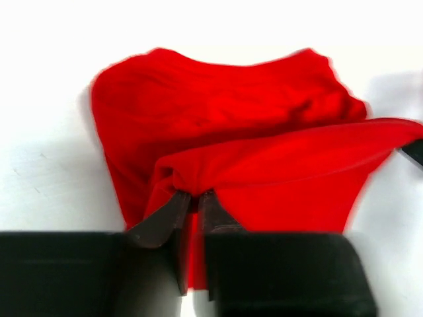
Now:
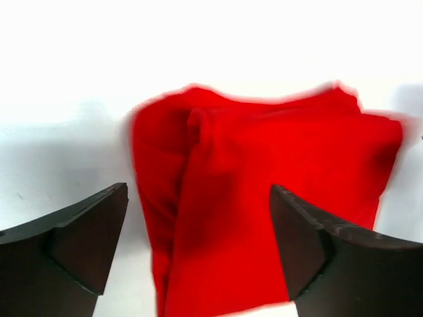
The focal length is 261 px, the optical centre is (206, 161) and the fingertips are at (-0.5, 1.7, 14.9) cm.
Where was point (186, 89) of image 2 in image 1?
[149, 51]
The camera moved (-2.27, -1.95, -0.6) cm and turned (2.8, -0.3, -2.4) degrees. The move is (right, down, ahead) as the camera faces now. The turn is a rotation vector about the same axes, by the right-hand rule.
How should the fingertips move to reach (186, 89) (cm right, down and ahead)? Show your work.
Match in image 1: (149, 51)
Lens distortion: small
Without the rotation = (149, 51) rotated by (-2.8, 0.3, 2.4) degrees = (156, 64)
Shift in x = 156 - 186 = -30 px
Pixels from centre = 156 - 206 = -50 px
Depth = (focal length * move right - pixels from centre * move ahead) / shift = (261 * (-2.27) - (-50) * (-0.6)) / (-30) = (-592.47 - 30) / (-30) = -622.47 / (-30) = 20.7 cm
Right of the camera = (x - centre x) * depth / focal length = (186 - 206) * 20.7 / 261 = -1.6 cm
Down from the camera = (y - centre y) * depth / focal length = (89 - 161) * 20.7 / 261 = -5.7 cm
From the fingertips = (right, down, depth) - fingertips = (-1.6, -5.7, 20.7) - (-0.5, 1.7, 14.9) = (-1.1, -7.4, 5.8) cm
If I closed now, would that point be between the fingertips? no
